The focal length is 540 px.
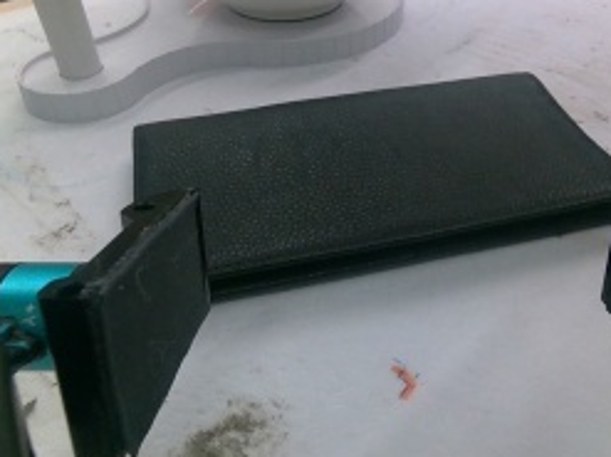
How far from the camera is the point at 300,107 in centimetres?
24.0

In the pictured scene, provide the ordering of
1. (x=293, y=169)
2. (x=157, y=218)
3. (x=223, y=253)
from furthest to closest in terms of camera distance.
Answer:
1. (x=293, y=169)
2. (x=223, y=253)
3. (x=157, y=218)

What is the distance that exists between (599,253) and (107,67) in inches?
9.79

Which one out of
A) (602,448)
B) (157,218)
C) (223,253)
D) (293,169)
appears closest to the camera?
(157,218)

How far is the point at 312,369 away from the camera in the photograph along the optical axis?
16.5 centimetres

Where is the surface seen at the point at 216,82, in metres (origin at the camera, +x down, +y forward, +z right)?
(-0.080, 0.296, -0.048)

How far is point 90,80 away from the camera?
0.899 feet

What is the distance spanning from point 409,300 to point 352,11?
0.725ft

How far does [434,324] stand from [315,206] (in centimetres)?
5.9

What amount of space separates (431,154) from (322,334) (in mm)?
87

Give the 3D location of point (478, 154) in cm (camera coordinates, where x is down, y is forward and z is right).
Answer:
(-3.0, 21.2, 7.1)

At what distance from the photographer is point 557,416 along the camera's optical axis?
14.9 cm

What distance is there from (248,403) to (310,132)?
115 mm

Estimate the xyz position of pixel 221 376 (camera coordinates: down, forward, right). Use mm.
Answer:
(44, 165, -25)

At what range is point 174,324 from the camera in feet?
0.289

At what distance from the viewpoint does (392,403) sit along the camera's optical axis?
15.6cm

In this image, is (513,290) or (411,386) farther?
(513,290)

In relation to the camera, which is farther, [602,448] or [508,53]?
[508,53]

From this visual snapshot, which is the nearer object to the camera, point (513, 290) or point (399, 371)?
point (399, 371)

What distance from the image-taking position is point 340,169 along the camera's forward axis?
8.22 inches

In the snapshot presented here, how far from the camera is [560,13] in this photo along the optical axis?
1.183 feet

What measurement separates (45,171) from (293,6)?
0.510ft

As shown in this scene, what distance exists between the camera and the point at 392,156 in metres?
0.213
